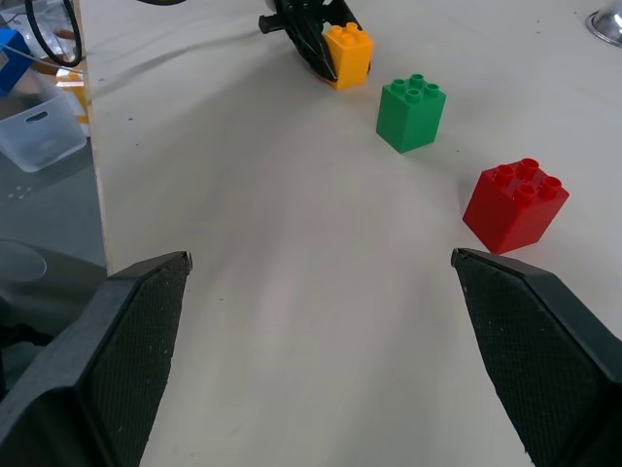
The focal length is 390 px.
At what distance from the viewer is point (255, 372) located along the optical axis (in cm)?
17.3

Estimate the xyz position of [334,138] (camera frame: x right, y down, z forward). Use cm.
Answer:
(2.2, -6.9, 28.8)

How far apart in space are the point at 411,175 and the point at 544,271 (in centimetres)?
18.9

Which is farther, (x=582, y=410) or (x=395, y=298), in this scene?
(x=395, y=298)

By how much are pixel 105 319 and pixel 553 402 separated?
0.253ft

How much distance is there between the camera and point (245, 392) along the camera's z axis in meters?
0.167

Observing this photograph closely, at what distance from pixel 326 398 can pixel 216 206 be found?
0.440ft

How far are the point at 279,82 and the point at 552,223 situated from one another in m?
0.245

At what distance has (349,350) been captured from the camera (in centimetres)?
17.8

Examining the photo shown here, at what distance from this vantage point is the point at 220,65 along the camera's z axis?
1.207ft

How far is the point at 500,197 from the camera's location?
201mm

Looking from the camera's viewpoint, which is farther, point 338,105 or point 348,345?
point 338,105

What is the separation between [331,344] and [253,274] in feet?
0.189

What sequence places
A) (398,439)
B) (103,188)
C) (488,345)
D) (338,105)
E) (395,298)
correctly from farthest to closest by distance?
(338,105) → (103,188) → (395,298) → (398,439) → (488,345)

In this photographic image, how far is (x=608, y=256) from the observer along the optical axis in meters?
0.210

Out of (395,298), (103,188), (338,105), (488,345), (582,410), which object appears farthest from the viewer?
(338,105)

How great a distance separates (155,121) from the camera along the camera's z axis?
0.309 metres

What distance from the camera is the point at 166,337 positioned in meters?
0.085

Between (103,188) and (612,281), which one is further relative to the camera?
(103,188)

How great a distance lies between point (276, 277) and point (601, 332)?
0.516 ft

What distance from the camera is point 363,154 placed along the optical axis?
276mm

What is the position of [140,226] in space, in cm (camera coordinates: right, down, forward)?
(-10.0, -0.3, 23.3)

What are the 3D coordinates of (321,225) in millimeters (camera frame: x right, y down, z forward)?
(10, -4, 231)
